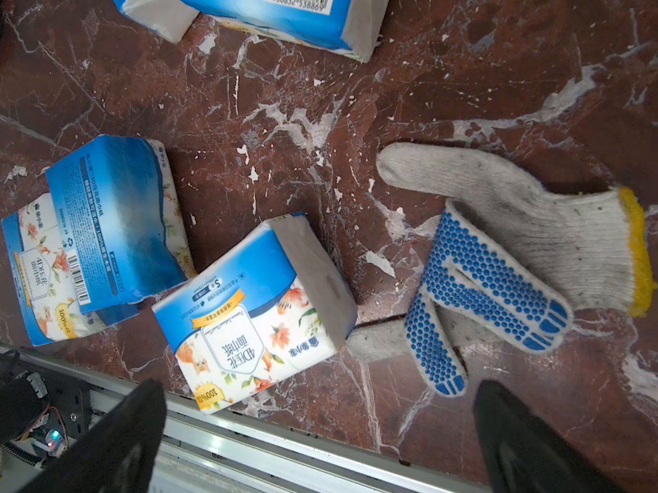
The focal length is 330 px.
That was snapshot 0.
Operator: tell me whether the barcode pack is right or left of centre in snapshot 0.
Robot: Left
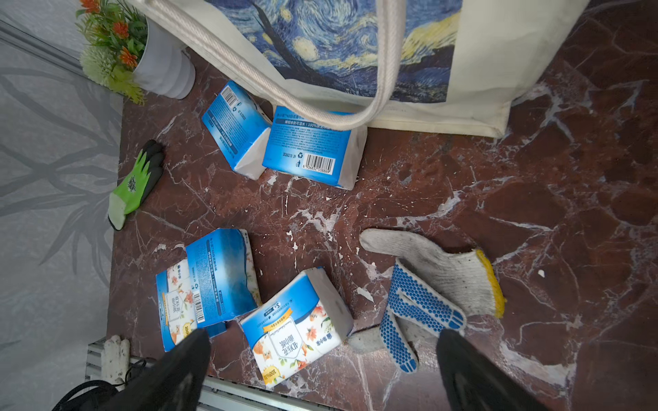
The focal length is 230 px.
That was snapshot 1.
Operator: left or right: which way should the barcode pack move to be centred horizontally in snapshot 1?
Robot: Right
